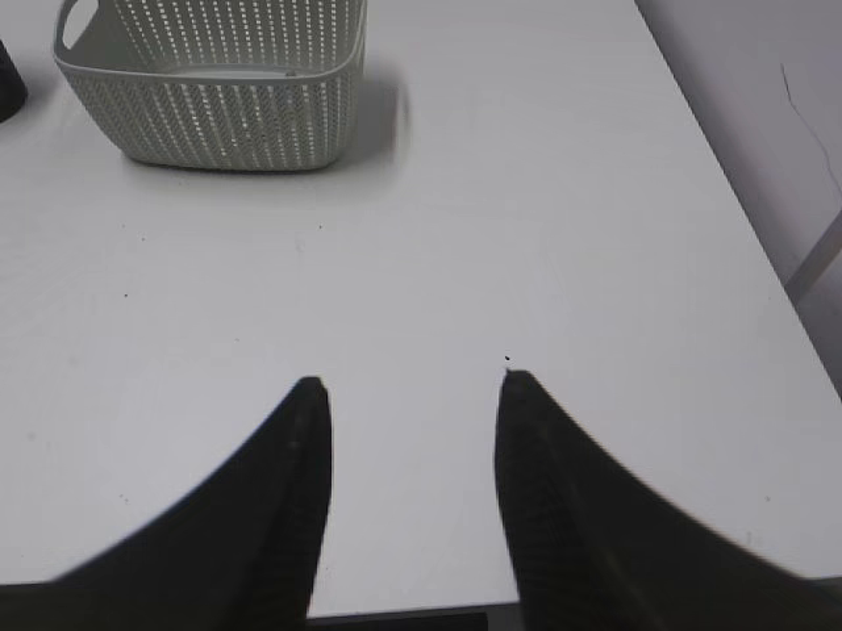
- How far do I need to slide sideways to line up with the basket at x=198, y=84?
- 13.3 centimeters to the left.
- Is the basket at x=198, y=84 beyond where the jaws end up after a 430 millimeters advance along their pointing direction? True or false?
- False
